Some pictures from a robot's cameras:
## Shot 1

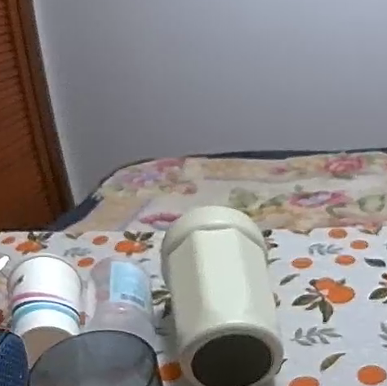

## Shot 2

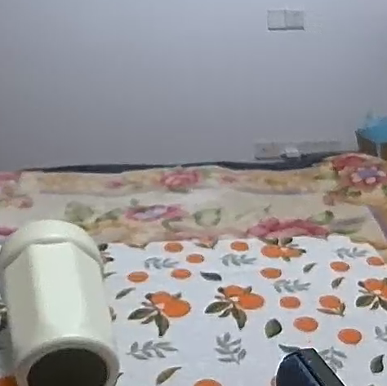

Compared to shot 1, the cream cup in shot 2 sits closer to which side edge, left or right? left
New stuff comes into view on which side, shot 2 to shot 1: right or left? left
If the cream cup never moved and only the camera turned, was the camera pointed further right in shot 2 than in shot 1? yes
